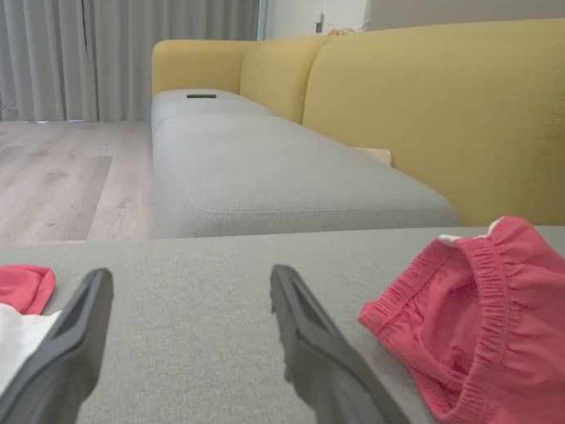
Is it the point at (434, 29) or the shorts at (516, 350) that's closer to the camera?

shorts at (516, 350)

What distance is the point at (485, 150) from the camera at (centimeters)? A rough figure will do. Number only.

90

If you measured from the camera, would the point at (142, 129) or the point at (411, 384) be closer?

point at (411, 384)

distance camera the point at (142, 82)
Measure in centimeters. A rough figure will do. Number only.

362

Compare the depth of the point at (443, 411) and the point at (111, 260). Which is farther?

point at (111, 260)

